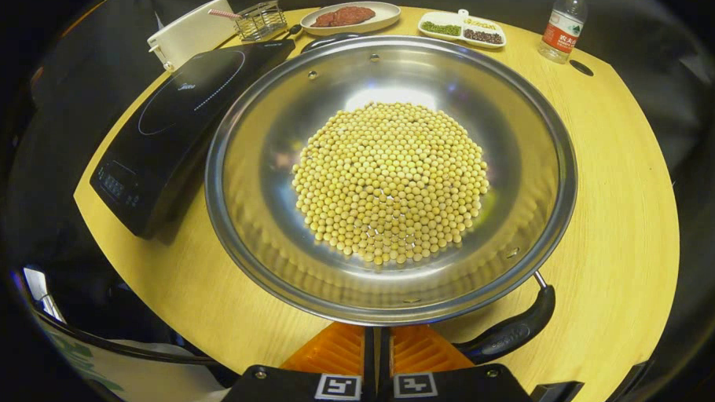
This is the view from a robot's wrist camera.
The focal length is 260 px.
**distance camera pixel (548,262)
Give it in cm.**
~16.8 centimeters

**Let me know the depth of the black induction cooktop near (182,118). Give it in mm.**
~241 millimeters

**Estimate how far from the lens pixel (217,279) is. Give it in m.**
~0.204 meters

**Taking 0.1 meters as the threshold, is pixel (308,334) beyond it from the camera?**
yes

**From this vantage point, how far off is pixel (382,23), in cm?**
~34.2 centimeters

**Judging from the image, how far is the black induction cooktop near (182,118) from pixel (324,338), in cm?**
~30.8 centimeters

